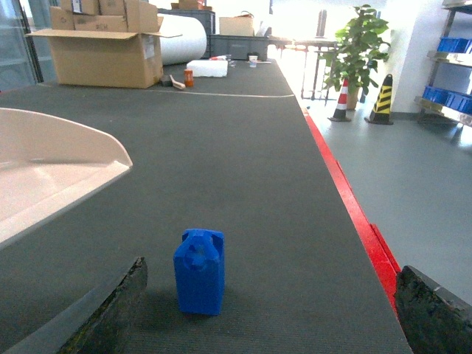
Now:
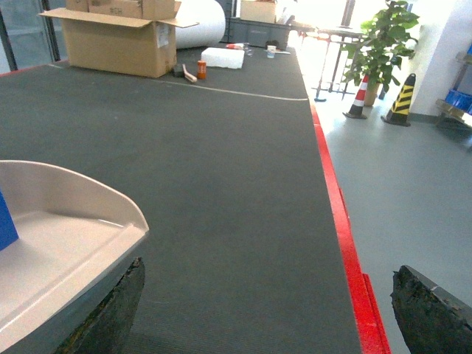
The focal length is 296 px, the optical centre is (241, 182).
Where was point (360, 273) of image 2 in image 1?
[368, 225]
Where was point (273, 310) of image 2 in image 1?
[290, 257]
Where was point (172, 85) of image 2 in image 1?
[162, 92]
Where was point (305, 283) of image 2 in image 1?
[317, 235]
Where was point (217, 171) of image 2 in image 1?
[216, 156]
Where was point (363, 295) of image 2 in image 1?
[374, 240]
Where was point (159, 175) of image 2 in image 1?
[160, 163]
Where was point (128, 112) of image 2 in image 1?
[122, 116]
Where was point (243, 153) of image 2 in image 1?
[239, 140]
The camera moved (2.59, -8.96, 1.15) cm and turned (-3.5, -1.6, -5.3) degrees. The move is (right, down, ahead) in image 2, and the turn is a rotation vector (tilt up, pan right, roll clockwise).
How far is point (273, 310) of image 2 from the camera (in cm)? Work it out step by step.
In image 1: (290, 257)
Lens distortion: small
Without the rotation = (290, 257) rotated by (3.5, 1.6, 5.3) degrees = (292, 243)
Disparity in y = 243 - 310 = -67 px
Pixels from centre = 243 - 182 = 61 px
Depth = (focal length × move down - pixels from centre × move ahead) / disparity = (296 × (-8.96) - 61 × 1.15) / (-67) = (-2652.16 - 70.15) / (-67) = -2722.31 / (-67) = 40.6 cm
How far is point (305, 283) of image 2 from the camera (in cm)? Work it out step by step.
In image 1: (317, 235)
Lens distortion: small
Without the rotation = (317, 235) rotated by (3.5, 1.6, 5.3) degrees = (321, 224)
Disparity in y = 224 - 283 = -59 px
Pixels from centre = 224 - 182 = 42 px
Depth = (focal length × move down - pixels from centre × move ahead) / disparity = (296 × (-8.96) - 42 × 1.15) / (-59) = (-2652.16 - 48.3) / (-59) = -2700.46 / (-59) = 45.8 cm
